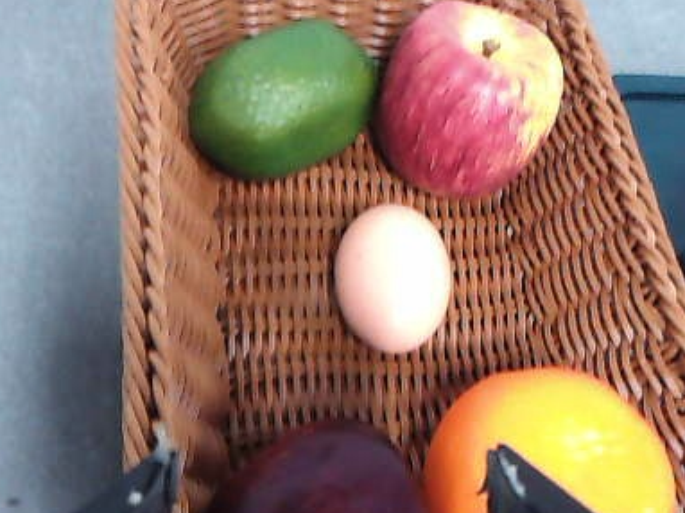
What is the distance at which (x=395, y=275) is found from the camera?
292 millimetres

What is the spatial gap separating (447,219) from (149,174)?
0.453 ft

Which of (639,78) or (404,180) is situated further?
(639,78)

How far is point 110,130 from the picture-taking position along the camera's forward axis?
1.162 feet

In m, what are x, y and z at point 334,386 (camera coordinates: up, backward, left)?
(-0.049, -0.305, 0.003)

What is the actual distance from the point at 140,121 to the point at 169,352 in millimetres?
86

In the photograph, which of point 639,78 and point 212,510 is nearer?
point 212,510

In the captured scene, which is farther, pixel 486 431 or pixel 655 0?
pixel 655 0

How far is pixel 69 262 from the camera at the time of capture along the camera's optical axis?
0.319m

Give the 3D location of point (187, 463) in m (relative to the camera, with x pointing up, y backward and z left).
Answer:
(-0.061, -0.239, 0.046)

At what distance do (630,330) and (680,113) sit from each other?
0.177m

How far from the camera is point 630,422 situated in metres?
0.256

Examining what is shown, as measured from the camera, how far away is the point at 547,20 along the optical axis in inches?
14.19

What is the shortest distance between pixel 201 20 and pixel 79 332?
0.138 metres

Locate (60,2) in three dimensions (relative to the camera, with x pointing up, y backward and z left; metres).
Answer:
(0.118, -0.383, 0.131)

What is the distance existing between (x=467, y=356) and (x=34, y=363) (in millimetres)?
164

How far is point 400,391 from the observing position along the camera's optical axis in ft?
1.017

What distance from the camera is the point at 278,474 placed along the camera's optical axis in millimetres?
229

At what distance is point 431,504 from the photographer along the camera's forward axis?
0.260 meters

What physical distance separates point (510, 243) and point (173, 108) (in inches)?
6.02

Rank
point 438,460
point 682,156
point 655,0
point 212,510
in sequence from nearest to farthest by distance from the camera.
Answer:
point 212,510 < point 438,460 < point 682,156 < point 655,0

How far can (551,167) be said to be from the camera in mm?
348

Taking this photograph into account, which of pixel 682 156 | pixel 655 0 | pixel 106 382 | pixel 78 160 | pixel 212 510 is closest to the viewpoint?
pixel 212 510
